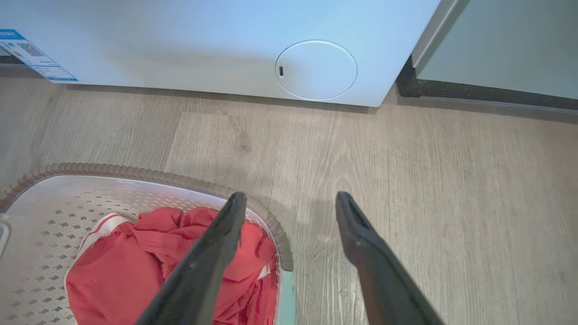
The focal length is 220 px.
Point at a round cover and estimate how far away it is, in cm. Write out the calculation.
Pixel: (315, 69)
Edges: (276, 70), (356, 70)
Size in the image = 356 − 276 = 80 px
True size ≈ 10.7 cm
Depth = focal length × true size ÷ size in the image = 220 × 10.7 ÷ 80 = 29.4 cm
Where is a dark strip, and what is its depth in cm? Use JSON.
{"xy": [487, 90], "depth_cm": 31.5}
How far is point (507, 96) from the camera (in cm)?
32.5
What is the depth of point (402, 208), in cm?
34.0
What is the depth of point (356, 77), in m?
0.30
